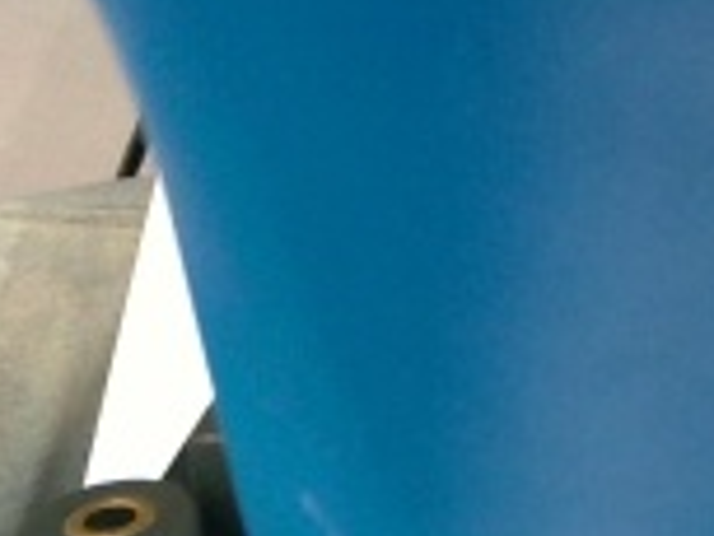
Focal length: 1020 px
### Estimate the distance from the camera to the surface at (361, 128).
about 4 centimeters

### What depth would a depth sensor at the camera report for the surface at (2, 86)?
about 145 centimeters

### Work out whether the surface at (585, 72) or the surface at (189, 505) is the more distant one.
the surface at (189, 505)

